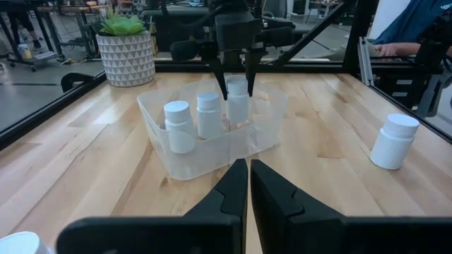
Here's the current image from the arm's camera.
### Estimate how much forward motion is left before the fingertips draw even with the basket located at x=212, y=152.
178mm

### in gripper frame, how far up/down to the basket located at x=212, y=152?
77mm down

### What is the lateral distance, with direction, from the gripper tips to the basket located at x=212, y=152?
32mm left

